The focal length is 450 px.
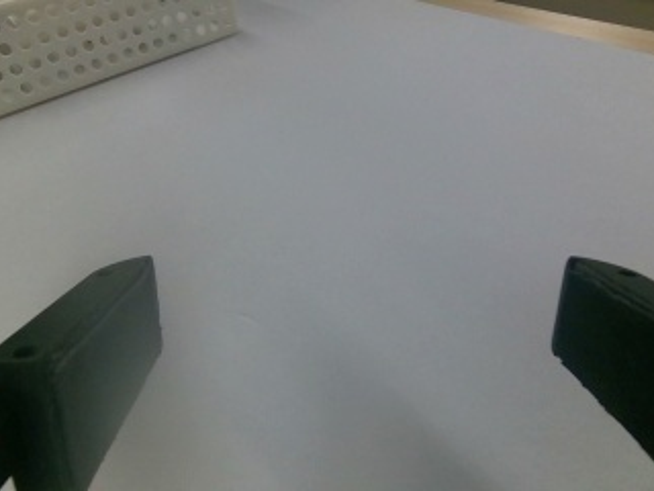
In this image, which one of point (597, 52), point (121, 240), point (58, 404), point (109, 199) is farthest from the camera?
point (597, 52)

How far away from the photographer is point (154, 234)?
0.754 ft

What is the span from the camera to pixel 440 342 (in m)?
0.171

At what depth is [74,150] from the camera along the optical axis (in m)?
0.297

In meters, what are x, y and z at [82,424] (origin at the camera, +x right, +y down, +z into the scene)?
(-0.036, 0.027, 0.065)

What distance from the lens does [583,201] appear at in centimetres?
21.6

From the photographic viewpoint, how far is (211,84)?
13.82 inches

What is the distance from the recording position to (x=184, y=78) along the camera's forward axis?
1.195 ft

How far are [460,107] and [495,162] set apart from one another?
2.49 inches

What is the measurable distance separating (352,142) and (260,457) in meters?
0.188

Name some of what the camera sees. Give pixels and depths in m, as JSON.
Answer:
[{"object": "basket", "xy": [68, 39], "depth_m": 0.336}]

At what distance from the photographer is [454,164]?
247 millimetres

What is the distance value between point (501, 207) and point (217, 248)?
14.1cm

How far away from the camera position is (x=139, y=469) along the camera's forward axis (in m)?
0.148

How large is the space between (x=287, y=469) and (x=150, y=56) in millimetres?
367

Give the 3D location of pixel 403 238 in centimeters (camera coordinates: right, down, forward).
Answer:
(3.6, -0.3, 21.1)

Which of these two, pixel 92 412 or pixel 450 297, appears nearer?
pixel 92 412

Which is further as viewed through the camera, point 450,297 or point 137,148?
point 137,148
